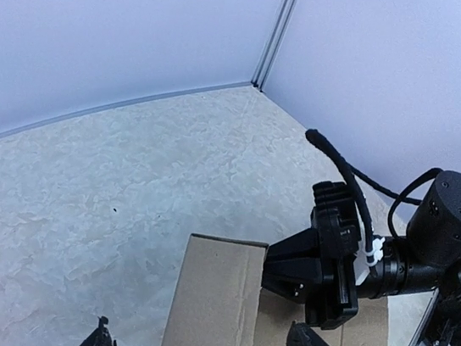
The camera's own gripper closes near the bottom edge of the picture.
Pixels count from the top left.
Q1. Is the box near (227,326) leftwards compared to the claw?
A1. No

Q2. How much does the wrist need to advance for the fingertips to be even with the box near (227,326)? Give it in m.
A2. 0.060

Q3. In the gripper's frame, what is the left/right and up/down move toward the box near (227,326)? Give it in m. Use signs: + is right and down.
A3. [0.018, 0.070]

